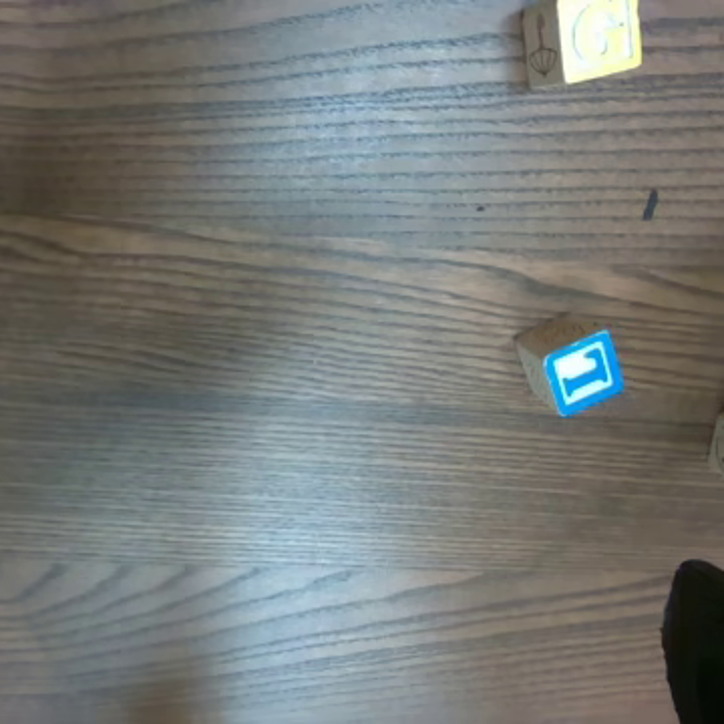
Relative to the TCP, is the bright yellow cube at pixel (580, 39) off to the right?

yes

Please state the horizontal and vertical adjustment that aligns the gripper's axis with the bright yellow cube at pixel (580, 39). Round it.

right by 10 cm and up by 7 cm

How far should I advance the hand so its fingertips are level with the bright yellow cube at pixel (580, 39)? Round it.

19 cm

